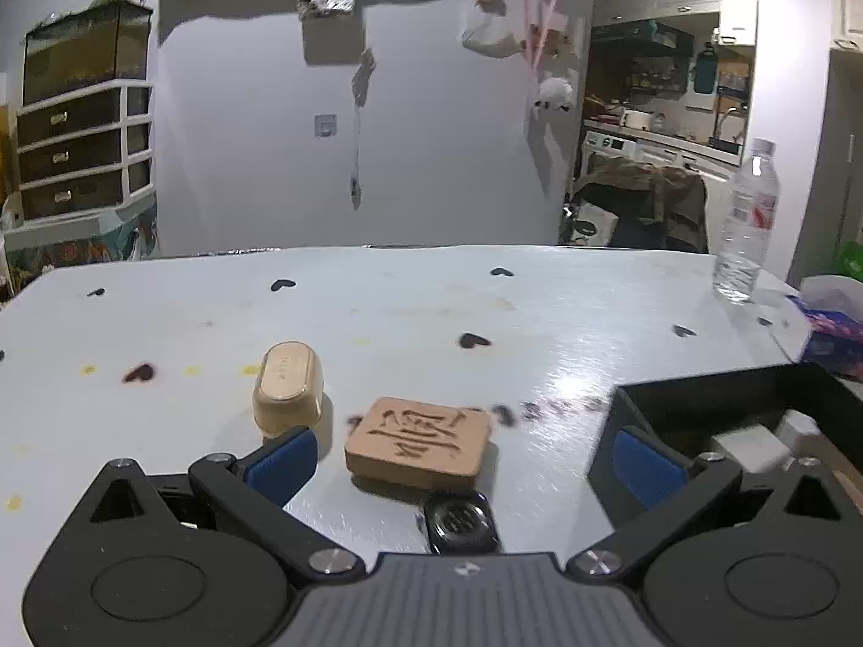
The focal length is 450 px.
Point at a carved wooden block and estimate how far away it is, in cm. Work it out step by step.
Pixel: (419, 443)
Endpoints: (347, 436), (482, 455)
Span in pixels = √((482 - 347)² + (455 - 436)²) = 136 px
True span ≈ 7.6 cm
Distance = focal length · true span / span in pixels = 450 · 7.6 / 136 = 25.1 cm
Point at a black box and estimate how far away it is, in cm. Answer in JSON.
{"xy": [769, 416], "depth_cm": 27.5}
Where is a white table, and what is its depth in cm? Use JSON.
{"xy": [407, 319], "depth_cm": 41.5}
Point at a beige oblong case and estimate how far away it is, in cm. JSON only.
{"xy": [287, 387], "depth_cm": 24.9}
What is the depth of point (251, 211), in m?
1.032
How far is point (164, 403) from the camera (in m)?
0.271
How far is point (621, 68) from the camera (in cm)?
294.9
